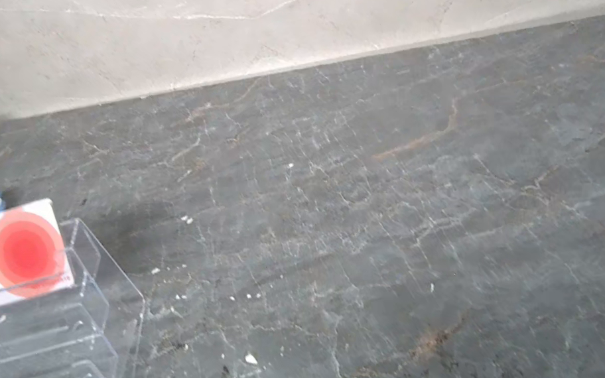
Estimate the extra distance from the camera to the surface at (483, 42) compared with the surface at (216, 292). 13.0 cm
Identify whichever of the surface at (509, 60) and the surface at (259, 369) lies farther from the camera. The surface at (509, 60)
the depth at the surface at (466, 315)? 30.6 cm
